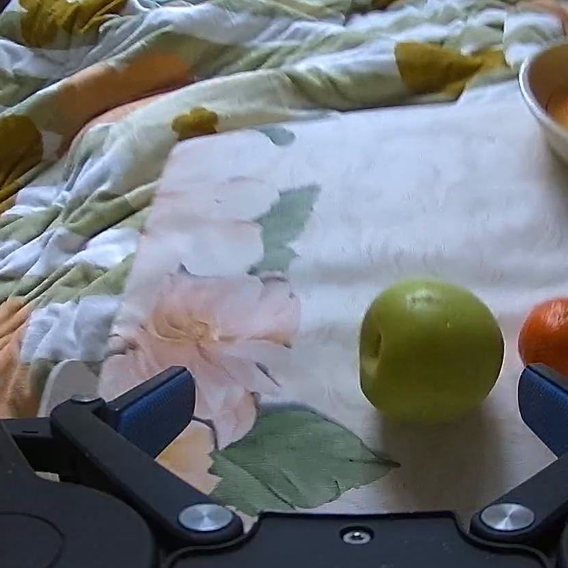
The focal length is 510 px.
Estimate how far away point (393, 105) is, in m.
0.690
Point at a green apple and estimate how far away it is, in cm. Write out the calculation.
Pixel: (430, 339)
Edge pixels: (359, 350), (503, 350)
Size in the image = 503 − 359 = 144 px
Actual size ≈ 4.9 cm
Depth = focal length × actual size ÷ size in the image = 510 × 4.9 ÷ 144 = 17.4 cm
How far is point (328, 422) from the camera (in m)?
0.186
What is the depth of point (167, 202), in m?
0.287
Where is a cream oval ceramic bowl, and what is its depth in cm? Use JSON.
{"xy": [552, 71], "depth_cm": 31.6}
